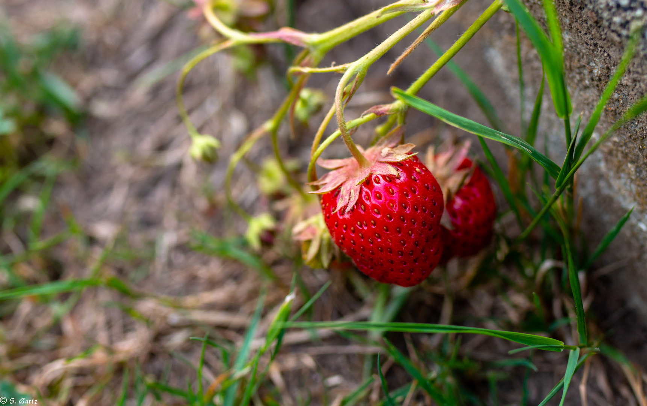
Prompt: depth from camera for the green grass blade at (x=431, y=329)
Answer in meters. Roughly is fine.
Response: 0.12 m or so.

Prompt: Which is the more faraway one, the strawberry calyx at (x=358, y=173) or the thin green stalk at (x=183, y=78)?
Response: The thin green stalk.

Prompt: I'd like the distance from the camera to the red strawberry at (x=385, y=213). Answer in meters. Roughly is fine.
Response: The depth is 0.12 m.

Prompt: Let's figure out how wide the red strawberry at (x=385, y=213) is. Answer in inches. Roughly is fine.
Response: Approximately 1 in.

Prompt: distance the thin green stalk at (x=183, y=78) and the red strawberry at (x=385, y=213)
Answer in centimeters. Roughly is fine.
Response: 8 cm

